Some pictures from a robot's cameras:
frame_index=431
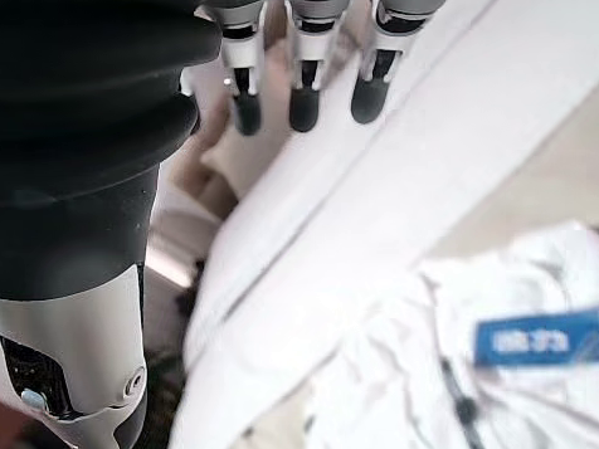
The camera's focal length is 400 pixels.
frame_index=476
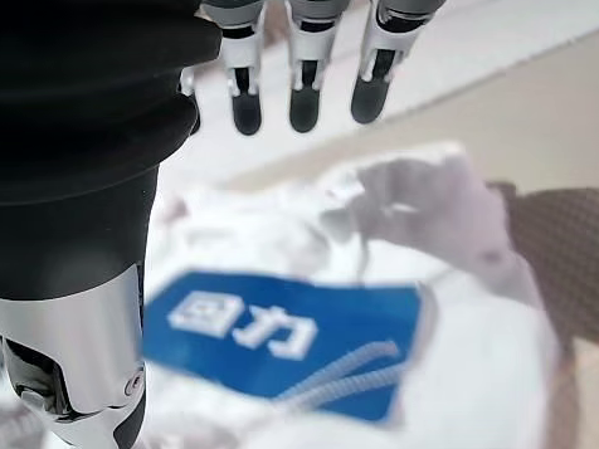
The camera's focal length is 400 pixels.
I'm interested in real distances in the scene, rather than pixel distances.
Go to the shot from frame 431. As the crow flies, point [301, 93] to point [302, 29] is 36 mm.
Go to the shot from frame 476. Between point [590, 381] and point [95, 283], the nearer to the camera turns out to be point [95, 283].
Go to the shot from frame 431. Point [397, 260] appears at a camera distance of 555 mm.
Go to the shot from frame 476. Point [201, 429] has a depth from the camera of 150 mm.
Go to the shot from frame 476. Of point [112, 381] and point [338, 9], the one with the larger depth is point [338, 9].
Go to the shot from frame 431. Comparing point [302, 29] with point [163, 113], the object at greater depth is point [302, 29].
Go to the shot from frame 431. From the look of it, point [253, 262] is 951 mm from the camera.
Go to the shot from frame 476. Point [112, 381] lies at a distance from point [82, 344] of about 13 mm.
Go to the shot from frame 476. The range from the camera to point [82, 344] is 75 mm.
